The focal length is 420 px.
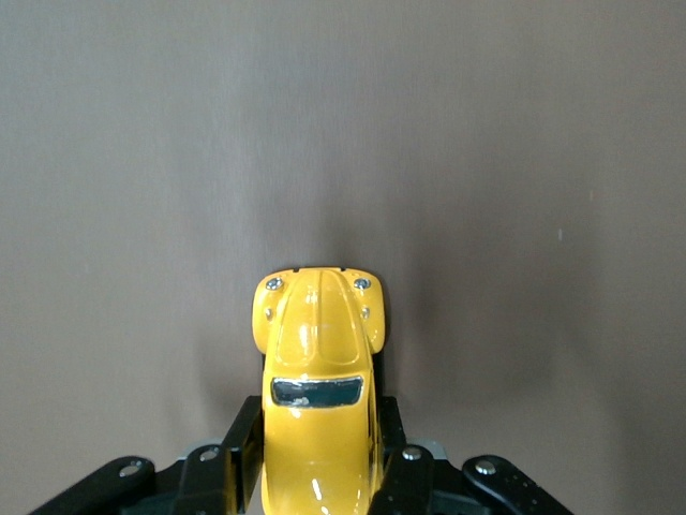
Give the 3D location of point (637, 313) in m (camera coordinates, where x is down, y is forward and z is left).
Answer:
(0.020, 0.161, -0.114)

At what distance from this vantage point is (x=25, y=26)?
6.06 inches

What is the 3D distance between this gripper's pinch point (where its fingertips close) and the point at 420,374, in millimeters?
44

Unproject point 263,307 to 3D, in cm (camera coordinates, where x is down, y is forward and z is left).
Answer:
(1.6, 14.6, 2.9)

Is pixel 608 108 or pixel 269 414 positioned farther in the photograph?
pixel 608 108

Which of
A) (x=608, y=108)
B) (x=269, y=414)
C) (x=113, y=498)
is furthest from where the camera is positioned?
(x=608, y=108)

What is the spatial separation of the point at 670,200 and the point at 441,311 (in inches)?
3.81

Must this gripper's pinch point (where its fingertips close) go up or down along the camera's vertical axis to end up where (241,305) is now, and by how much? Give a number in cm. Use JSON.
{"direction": "up", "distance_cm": 4.5}

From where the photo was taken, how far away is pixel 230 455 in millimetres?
120

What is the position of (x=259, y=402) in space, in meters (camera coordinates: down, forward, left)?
(0.051, 0.151, 0.032)

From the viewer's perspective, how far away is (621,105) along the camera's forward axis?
0.15m

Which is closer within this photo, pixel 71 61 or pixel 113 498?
pixel 113 498

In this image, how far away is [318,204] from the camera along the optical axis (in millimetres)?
158

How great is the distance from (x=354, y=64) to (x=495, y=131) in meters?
0.06

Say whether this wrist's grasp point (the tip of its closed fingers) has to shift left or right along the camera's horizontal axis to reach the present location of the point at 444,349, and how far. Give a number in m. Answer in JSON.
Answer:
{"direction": "right", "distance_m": 0.049}

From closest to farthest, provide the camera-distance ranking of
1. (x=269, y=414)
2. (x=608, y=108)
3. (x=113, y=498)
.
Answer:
(x=113, y=498), (x=269, y=414), (x=608, y=108)

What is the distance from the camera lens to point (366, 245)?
0.524ft

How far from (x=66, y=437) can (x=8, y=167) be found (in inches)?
4.31

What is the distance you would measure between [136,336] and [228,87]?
10.3 cm

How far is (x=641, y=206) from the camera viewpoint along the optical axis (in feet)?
0.52

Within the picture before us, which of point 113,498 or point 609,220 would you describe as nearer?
point 113,498

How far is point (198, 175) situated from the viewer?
158 mm

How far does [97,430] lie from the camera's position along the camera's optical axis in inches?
6.62

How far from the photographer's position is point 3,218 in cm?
16.1

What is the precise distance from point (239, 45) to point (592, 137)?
13.7 cm

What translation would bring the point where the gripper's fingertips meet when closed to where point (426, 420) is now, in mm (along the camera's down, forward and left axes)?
(1, 2, -42)

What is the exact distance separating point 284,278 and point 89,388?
9.5cm
